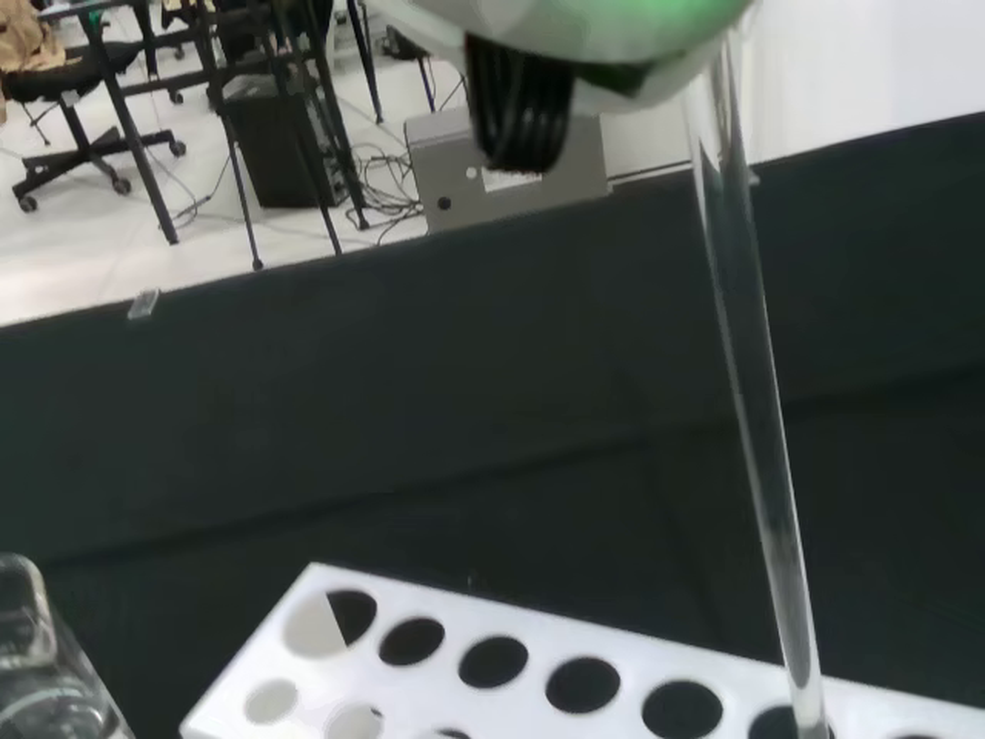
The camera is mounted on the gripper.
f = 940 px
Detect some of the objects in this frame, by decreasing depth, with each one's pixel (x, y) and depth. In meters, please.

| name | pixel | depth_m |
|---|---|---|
| black office chair | [65, 85] | 3.619 |
| black computer tower | [263, 127] | 2.967 |
| gray metal box | [454, 187] | 2.220 |

